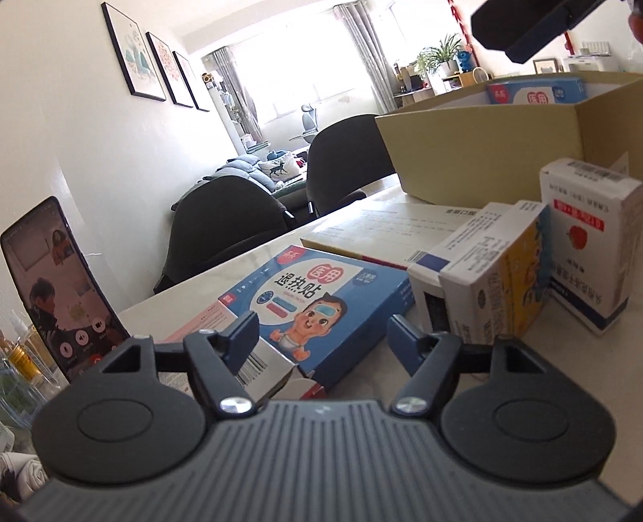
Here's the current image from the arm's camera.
Operator: Can you tell me which is farther away, pixel (469, 352) or pixel (303, 135)?
1: pixel (469, 352)
2: pixel (303, 135)
Robot: 2
Operator: Work out how much farther pixel (116, 96) lies from the camera than pixel (482, 211) does.
1: 1.453m
2: 0.811m
Robot: 2
Operator: dist pixel (482, 211) to pixel (469, 352)?
1: 0.111m
2: 0.206m
3: 0.060m
Robot: 1
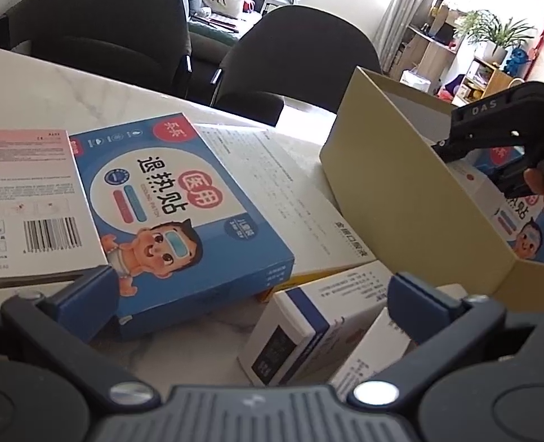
Operator: Can you tell me which is farther away, pixel (362, 183) or pixel (105, 62)?
1: pixel (105, 62)
2: pixel (362, 183)
Robot: 1
Operator: Work out how much farther pixel (348, 7) lies from the camera than pixel (509, 232) does.
1: 19.320m
2: 6.574m
3: 11.270m
4: 3.835m
Robot: 4
Operator: dist pixel (348, 7) to pixel (362, 183)?
1: 4.647m
2: 2.444m
3: 1.285m
4: 0.676m
Robot: 1
